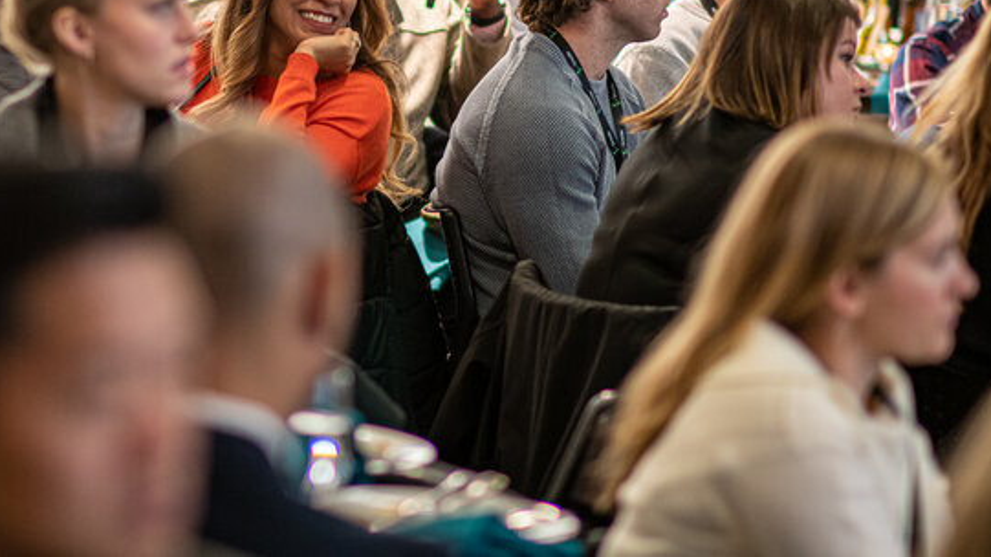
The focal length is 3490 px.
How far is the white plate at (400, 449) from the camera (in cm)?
376.5
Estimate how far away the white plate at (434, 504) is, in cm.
348.2
